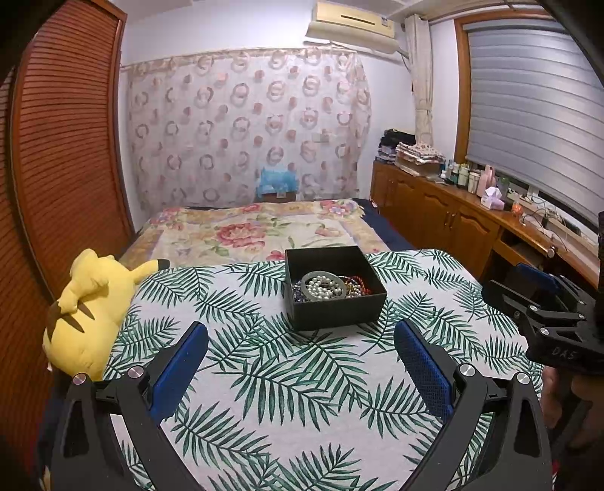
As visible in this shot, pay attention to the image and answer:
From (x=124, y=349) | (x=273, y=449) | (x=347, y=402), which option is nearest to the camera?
(x=273, y=449)

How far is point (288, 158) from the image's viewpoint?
2.018 m

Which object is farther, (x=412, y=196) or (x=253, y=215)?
(x=412, y=196)

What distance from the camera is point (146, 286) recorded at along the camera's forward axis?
36.4 centimetres

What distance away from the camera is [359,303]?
0.294 meters

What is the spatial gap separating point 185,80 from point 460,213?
7.863 ft

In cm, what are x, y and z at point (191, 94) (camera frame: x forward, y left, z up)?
(148.7, 96.2, 141.9)

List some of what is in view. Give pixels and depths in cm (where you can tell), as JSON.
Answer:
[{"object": "leaf-print cloth", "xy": [264, 377], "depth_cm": 24.8}, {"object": "black open box", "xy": [335, 313], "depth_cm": 29.8}, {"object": "floral bed", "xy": [261, 230], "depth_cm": 121.7}, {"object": "yellow plush toy", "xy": [90, 313]}, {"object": "wooden sideboard", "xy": [453, 215], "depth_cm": 127.7}, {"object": "pearl string", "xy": [324, 287]}]

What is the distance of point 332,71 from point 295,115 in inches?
22.53

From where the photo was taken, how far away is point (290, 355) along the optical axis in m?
0.276

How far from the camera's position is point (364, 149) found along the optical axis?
82.49 inches

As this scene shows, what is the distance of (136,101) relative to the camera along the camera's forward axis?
4.411ft

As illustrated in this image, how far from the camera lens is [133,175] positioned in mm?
1700

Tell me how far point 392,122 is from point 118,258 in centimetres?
250.2

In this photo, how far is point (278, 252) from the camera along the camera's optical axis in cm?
102.1

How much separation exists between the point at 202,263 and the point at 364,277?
2.490 ft

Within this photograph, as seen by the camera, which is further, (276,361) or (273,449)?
(276,361)

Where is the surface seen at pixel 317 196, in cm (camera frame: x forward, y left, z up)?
(222.1, -15.3, 58.8)
